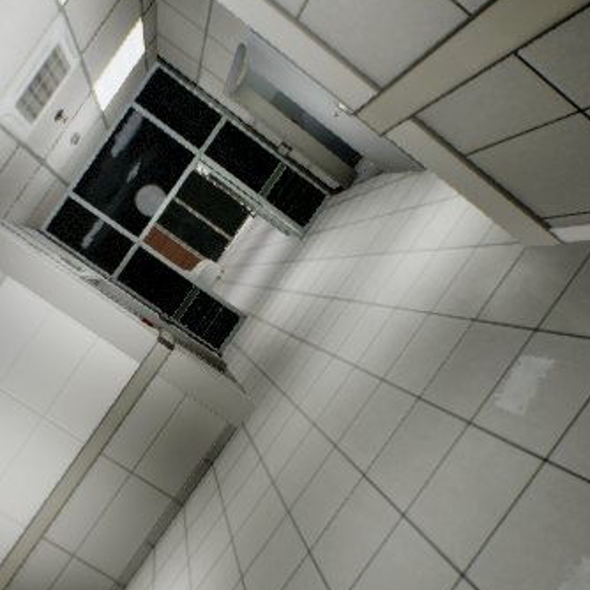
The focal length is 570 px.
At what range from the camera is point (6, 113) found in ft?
14.6

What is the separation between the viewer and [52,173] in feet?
22.7

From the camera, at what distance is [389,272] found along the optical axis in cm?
466

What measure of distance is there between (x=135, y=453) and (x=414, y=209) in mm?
3428

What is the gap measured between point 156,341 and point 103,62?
321 cm

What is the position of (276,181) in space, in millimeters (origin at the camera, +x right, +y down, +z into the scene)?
(-339, -1712, 8815)

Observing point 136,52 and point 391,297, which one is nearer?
point 391,297

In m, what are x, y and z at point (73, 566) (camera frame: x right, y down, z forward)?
(-2.17, 2.66, 5.14)

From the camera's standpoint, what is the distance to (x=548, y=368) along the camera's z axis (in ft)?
7.85

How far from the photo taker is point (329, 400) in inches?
159

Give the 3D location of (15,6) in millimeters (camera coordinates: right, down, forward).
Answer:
(-1899, -1934, 3729)

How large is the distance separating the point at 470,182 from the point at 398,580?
1840 mm

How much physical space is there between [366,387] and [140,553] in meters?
3.21

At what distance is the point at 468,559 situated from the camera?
2059mm

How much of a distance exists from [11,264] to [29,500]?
7.40 ft

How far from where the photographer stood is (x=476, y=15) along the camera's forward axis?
186 centimetres

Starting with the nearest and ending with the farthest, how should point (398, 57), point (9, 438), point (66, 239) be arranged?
point (398, 57)
point (9, 438)
point (66, 239)

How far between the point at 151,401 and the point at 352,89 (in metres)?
3.60

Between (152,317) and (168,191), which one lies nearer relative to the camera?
(152,317)

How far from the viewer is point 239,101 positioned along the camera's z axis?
7811 millimetres

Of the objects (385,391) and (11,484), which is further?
(11,484)

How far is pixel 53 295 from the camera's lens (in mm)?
4997

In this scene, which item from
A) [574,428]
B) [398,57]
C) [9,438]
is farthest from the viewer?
[9,438]
